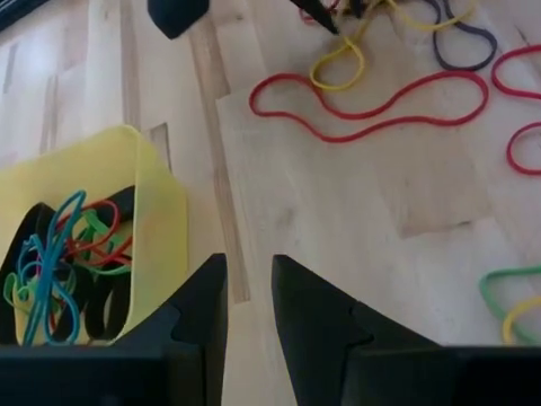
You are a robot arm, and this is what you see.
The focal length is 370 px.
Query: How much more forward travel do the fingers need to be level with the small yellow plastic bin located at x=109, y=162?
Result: About 0.142 m.
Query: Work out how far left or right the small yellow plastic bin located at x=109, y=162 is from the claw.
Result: Left by 0.082 m.
